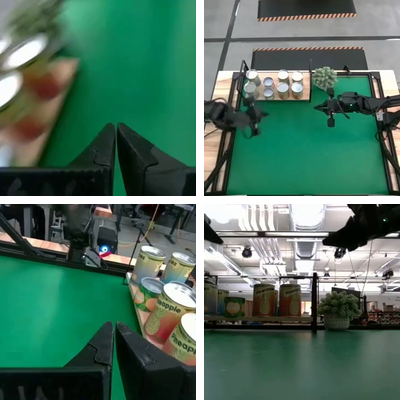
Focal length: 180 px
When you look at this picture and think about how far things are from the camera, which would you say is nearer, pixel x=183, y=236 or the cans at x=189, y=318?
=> Closer: the cans at x=189, y=318
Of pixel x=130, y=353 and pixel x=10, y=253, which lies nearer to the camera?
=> It looks like pixel x=130, y=353 is nearer.
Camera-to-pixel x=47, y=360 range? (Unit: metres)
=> Estimated at 0.310 m.
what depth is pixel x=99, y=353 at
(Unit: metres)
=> Estimated at 0.067 m.
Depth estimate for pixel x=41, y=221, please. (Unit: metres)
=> Somewhere near 1.776 m.
